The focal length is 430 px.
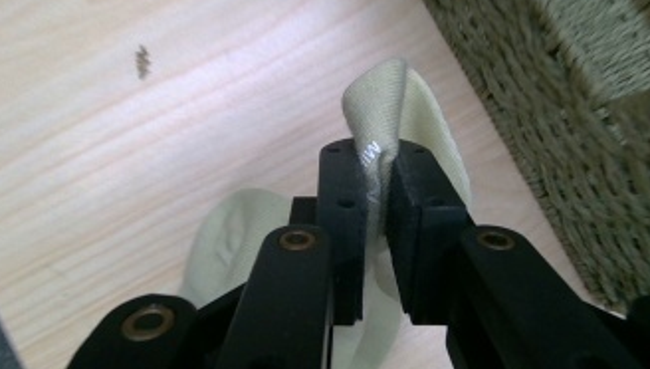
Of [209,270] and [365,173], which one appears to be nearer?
[365,173]

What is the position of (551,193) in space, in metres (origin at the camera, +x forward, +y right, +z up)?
(0.185, 0.100, -0.004)

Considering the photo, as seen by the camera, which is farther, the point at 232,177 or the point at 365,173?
the point at 232,177

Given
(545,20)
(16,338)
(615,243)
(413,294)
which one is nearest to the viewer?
(413,294)

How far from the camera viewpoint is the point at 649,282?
0.505ft

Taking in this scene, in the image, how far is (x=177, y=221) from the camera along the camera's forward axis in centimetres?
20.3

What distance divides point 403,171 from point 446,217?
0.019m

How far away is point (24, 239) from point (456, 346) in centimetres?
20.5

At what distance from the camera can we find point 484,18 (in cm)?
16.6

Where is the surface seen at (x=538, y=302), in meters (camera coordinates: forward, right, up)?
(0.060, 0.031, -0.017)

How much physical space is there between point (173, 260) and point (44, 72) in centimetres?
10.9

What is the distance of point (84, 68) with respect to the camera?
0.207 meters

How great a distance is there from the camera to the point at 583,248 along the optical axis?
18.2 cm

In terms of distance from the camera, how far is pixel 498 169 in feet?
0.662

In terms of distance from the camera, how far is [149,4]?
209 mm

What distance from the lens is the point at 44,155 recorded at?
0.673ft

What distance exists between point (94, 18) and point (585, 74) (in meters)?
0.212
